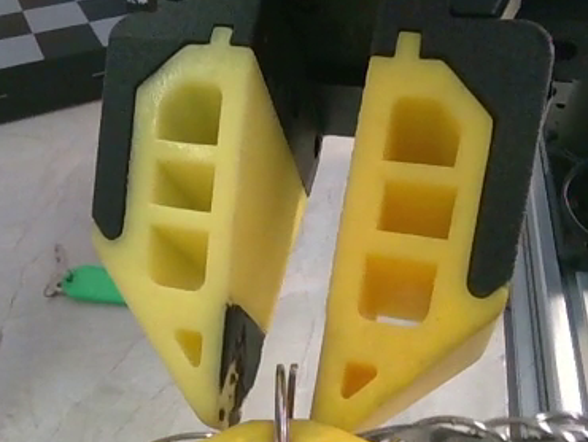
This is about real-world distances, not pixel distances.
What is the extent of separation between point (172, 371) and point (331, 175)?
297 mm

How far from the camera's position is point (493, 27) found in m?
0.09

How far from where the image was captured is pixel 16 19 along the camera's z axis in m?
0.45

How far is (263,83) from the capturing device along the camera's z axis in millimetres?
106

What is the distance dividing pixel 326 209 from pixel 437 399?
13.2 cm

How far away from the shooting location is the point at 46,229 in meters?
0.35

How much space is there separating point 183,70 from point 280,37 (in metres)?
0.02

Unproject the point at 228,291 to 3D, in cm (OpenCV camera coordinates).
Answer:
(-1.0, 1.1, 9.8)

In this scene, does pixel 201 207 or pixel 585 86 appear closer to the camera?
pixel 201 207

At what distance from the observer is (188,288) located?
0.11m

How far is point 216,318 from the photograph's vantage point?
3.88 inches

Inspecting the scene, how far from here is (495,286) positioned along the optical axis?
0.290ft

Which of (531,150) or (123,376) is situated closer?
(531,150)

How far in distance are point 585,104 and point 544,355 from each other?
0.16m

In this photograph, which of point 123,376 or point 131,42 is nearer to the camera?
point 131,42

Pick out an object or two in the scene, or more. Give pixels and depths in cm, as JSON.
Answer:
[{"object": "green key", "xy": [91, 286], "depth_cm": 31.0}]

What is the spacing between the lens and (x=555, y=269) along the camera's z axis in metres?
0.34

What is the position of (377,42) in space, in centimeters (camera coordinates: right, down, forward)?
(1.2, -2.7, 9.4)
